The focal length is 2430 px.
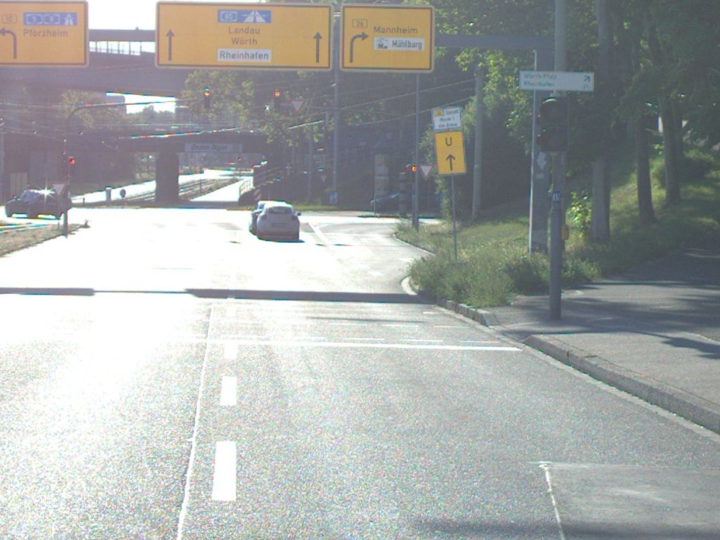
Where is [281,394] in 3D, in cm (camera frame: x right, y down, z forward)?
(-63, 99, 1957)

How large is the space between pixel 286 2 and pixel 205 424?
45961mm

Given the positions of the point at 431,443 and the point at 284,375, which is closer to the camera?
the point at 431,443

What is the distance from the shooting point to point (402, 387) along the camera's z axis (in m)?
20.8

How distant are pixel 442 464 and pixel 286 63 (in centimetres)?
4802

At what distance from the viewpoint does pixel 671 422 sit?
17866 millimetres

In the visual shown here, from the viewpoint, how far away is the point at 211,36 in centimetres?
6184

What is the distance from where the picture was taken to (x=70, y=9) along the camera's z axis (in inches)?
2429

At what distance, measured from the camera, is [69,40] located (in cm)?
6172

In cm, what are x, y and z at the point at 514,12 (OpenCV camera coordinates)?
(470, -775, 7334)

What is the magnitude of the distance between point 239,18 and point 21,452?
4787 cm

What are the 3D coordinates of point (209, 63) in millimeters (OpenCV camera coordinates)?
(-3840, -5230, 61890)

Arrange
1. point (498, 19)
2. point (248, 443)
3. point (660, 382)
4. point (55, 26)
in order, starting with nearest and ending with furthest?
1. point (248, 443)
2. point (660, 382)
3. point (55, 26)
4. point (498, 19)

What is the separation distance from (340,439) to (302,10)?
153 feet

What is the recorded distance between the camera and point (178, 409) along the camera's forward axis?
17.9 m

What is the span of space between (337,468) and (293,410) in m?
4.01

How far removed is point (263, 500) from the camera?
12.3 m

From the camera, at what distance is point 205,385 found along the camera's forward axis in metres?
20.0

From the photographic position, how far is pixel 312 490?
12903mm

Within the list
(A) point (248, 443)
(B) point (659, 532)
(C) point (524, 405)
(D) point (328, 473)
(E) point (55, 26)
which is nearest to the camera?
(B) point (659, 532)

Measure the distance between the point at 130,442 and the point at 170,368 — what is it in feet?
21.9

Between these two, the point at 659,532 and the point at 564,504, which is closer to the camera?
the point at 659,532

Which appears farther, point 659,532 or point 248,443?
point 248,443
